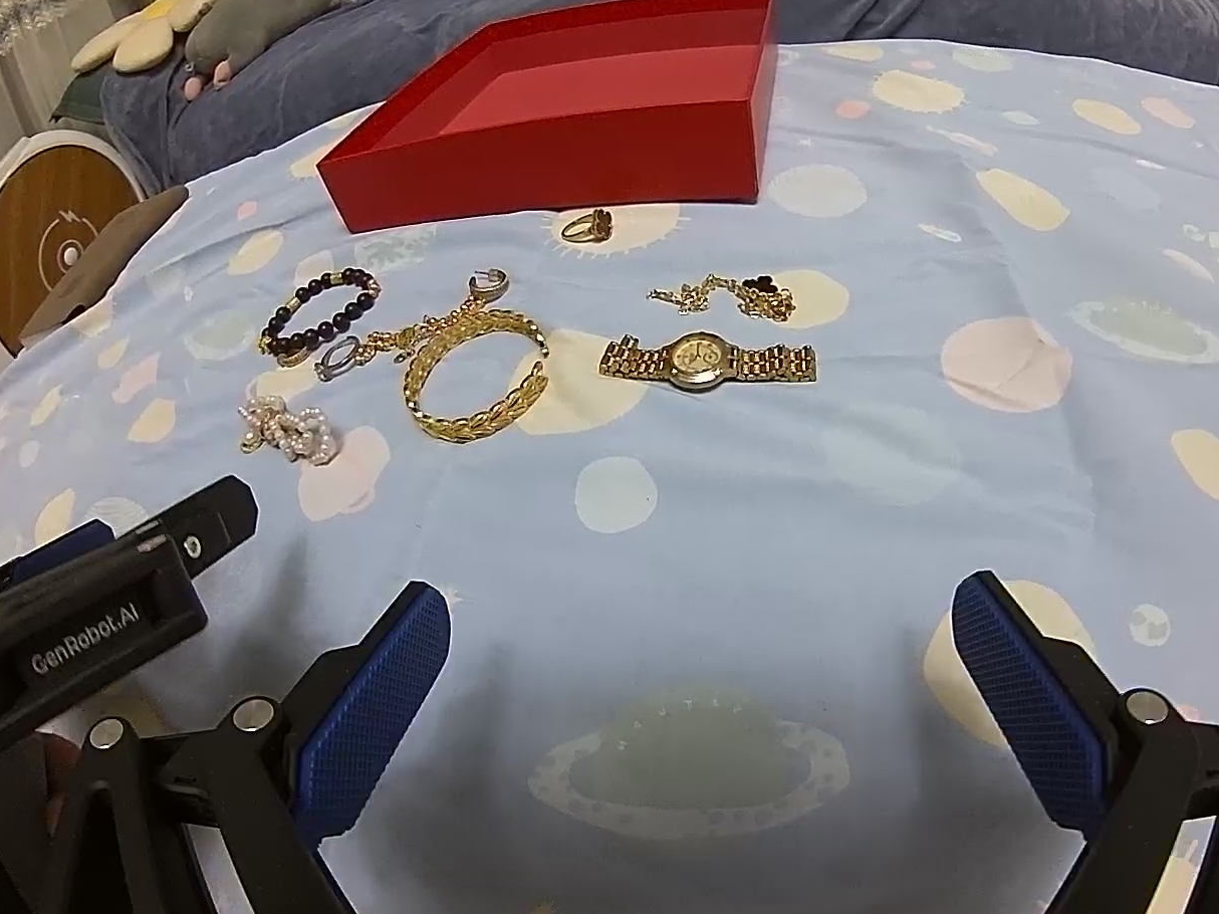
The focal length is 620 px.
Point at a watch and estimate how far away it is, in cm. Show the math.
Pixel: (697, 361)
Opposite edges: (600, 361), (814, 361)
Size in pixels = 814 - 600 = 214 px
True size ≈ 7.3 cm
Distance = focal length * true size / size in pixels = 620 * 7.3 / 214 = 21.1 cm
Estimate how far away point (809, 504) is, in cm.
16.9
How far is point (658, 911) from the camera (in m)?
0.102
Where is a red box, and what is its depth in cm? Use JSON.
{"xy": [535, 79], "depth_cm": 42.9}
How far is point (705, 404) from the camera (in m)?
0.198
